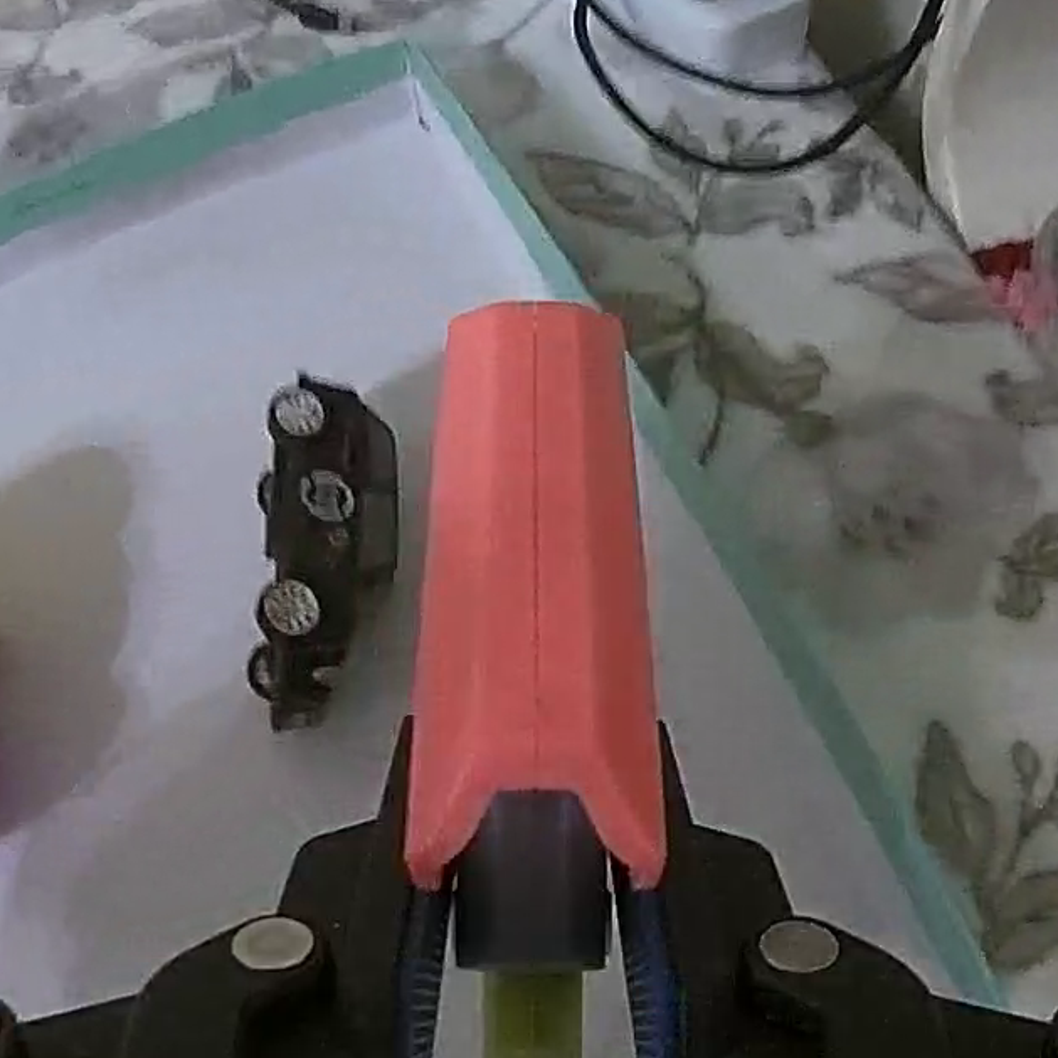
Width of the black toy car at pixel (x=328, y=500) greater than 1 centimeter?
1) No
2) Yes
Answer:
2
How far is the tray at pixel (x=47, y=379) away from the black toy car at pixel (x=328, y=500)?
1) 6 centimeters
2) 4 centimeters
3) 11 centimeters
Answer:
3
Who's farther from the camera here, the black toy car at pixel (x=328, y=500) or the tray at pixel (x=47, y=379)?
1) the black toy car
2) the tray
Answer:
2
